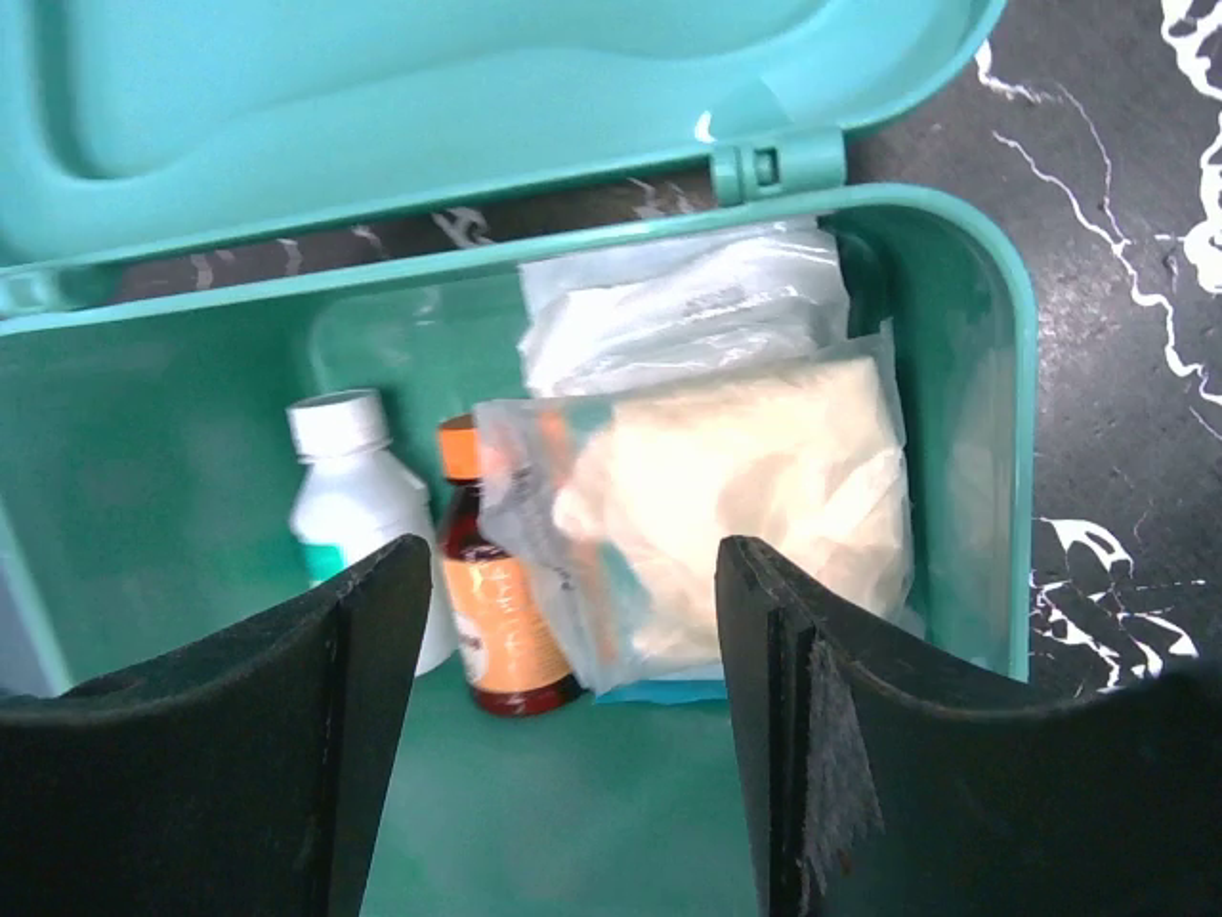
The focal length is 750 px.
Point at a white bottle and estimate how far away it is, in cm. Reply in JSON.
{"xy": [358, 497], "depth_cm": 24.1}
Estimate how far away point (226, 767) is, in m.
0.068
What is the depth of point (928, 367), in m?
0.190
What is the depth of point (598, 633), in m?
0.224
